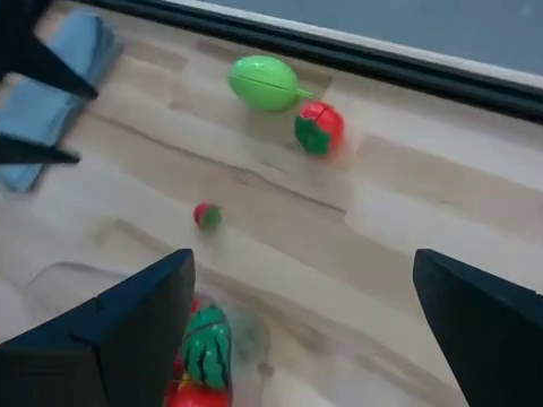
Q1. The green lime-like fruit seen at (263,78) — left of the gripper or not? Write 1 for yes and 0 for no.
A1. 1

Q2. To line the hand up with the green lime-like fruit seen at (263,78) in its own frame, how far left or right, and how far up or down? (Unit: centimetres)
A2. Left by 3 cm, up by 4 cm.

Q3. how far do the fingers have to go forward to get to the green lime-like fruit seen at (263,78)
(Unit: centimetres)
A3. About 26 cm.

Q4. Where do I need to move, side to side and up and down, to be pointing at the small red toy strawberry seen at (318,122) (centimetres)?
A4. Right by 2 cm, up by 1 cm.

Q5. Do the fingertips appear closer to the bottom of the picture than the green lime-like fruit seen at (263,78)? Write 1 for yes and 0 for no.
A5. 1.

